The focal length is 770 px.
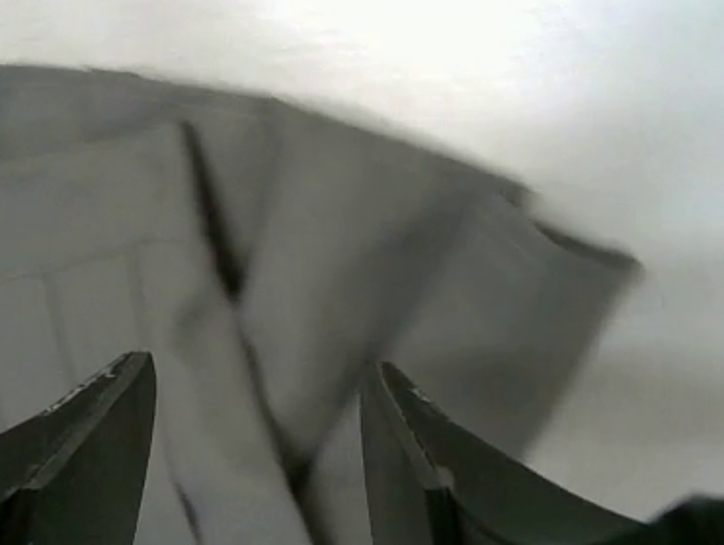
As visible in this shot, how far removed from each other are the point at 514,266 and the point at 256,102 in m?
0.105

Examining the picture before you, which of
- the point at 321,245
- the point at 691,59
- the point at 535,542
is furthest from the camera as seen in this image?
the point at 321,245

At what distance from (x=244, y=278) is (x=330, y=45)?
3.51 inches

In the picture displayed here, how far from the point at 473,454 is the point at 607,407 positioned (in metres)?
0.169

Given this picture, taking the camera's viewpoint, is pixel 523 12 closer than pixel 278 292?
Yes

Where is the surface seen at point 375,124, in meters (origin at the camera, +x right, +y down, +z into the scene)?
(0.004, -0.049, 0.257)

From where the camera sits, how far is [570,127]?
239 millimetres

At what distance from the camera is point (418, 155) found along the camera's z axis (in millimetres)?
255

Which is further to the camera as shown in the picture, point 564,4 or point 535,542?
point 564,4

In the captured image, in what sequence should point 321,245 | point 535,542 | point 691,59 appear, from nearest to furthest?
point 535,542, point 691,59, point 321,245

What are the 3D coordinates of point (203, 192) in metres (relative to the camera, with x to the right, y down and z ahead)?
(-0.059, -0.030, 0.283)

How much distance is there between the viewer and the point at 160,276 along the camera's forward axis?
0.295 m

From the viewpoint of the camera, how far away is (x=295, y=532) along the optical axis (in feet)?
0.971

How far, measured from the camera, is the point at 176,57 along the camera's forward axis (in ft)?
0.906

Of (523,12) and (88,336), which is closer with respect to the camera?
(523,12)

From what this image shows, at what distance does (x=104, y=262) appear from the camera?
303 mm

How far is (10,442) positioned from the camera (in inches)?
3.72

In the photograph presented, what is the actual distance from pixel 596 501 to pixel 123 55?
0.759ft

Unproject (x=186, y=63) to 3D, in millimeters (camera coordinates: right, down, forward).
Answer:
(-64, -76, 275)

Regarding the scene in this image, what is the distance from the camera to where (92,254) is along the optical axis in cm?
30.4

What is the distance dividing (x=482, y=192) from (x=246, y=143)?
3.38 inches

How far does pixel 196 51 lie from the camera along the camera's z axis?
0.273m

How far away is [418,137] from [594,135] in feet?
0.176
